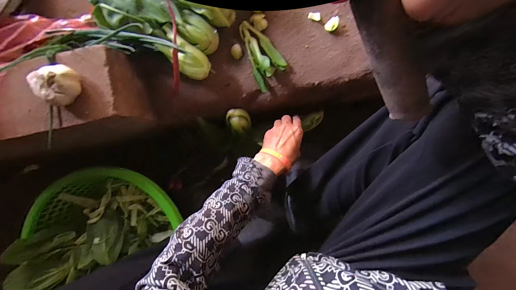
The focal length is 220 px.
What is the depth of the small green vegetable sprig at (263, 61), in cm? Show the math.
Edges: (244, 20), (266, 92)
Physical size ≈ 13.9 cm
Size in pixels = √((266 - 244)² + (92 - 20)²) = 75 px
Distance = focal length · physical size / size in pixels = 220 · 13.9 / 75 = 40.8 cm
